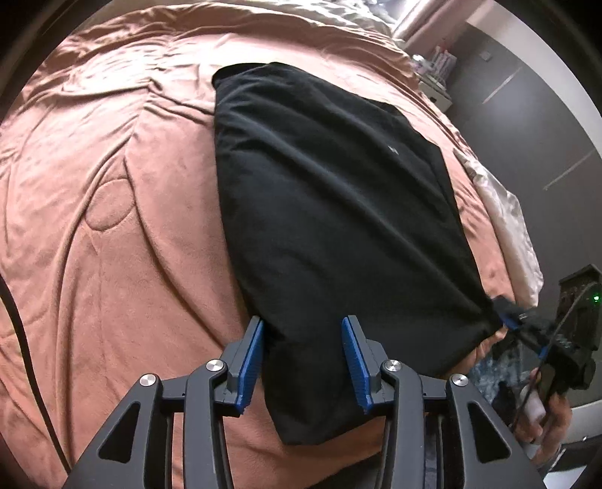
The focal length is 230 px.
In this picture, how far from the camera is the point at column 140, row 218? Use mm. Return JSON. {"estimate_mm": 155}
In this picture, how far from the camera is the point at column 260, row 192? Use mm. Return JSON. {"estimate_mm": 136}
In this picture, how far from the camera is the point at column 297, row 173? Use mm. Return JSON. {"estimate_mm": 142}
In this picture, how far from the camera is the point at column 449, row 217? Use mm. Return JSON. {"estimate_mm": 159}
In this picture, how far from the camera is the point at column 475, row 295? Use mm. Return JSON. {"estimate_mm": 144}
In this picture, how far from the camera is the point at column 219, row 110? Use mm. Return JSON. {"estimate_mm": 168}
